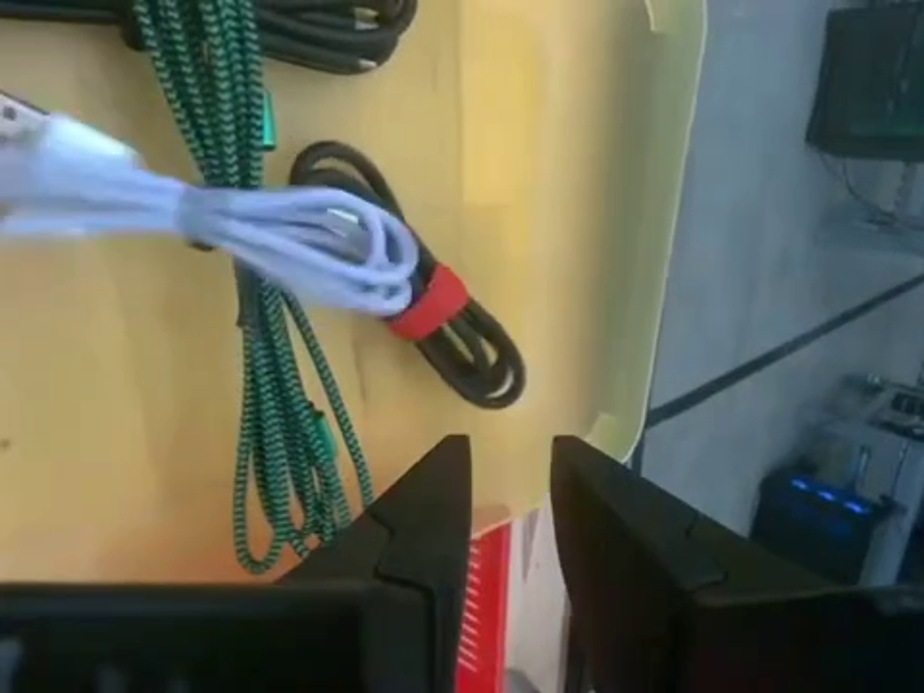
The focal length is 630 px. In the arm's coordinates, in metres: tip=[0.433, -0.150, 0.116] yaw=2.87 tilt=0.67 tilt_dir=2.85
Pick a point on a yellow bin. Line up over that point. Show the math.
Yellow bin: at (64, 385)
Going straight down, the gripper lands at: (239, 293)
Offset right in the image ≈ -0.054 m
Offset up in the image ≈ -0.018 m
Image right, in the arm's axes = (cos(yaw), sin(yaw)) = (cos(2.87), sin(2.87)) = (-0.963, 0.268)
Image up, in the arm's axes = (-sin(yaw), cos(yaw)) = (-0.268, -0.963)
Move = offset right · image right + offset up · image up = -0.054 · (-0.963, 0.268) + (-0.018) · (-0.268, -0.963) = (0.057, 0.003) m
Target = tip + move = (0.433, -0.150) + (0.057, 0.003) = (0.490, -0.147) m
Length of the move = √(0.057² + 0.003²) = 0.057 m
Already lined up (within 0.02 m)? 0.057 ≥ 0.02, so no
